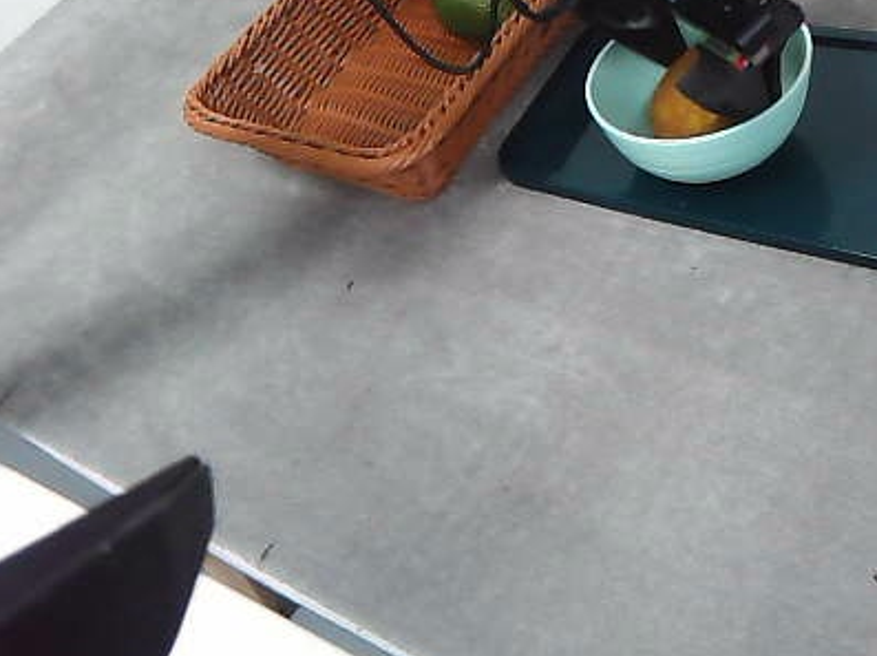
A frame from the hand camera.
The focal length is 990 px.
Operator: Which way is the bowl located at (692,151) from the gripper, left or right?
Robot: right
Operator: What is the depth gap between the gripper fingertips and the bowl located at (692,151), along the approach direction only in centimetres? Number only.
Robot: 37.5
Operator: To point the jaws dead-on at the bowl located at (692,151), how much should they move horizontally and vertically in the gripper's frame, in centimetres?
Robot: right: 6.3 / down: 6.3
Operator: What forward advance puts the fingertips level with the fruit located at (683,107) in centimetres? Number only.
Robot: 40.9
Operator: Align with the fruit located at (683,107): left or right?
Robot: right
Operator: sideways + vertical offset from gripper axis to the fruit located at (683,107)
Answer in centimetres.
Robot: right: 6.2 / down: 4.8
